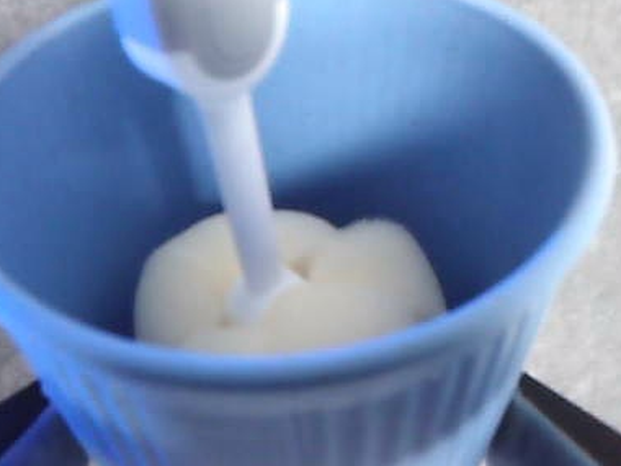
Question: What depth does the camera see the cup at [293, 445] at?
(A) 0.273 m
(B) 0.033 m
(C) 0.135 m
(D) 0.067 m
Answer: D

Question: What's the 3D distance the cup at [293, 445] to pixel [461, 262]?
(A) 0.029 m
(B) 0.060 m
Answer: B

Question: For the log: distance between pixel [332, 277] and pixel [615, 442]?
(A) 0.048 m
(B) 0.030 m
Answer: A

Question: depth of pixel [461, 262]
(A) 0.083 m
(B) 0.119 m
(C) 0.172 m
(D) 0.249 m
Answer: B

Question: Could you work out the distance between pixel [450, 183] and pixel [136, 465]?
(A) 0.021 m
(B) 0.037 m
(C) 0.065 m
(D) 0.012 m
Answer: C

Question: Camera-to-pixel [309, 291] range?
(A) 0.119 m
(B) 0.199 m
Answer: A

Question: From the camera, how far is pixel [450, 183]?
(A) 0.557 m
(B) 0.197 m
(C) 0.117 m
(D) 0.331 m
Answer: C

Question: depth from camera for pixel [433, 165]
(A) 0.069 m
(B) 0.119 m
Answer: B

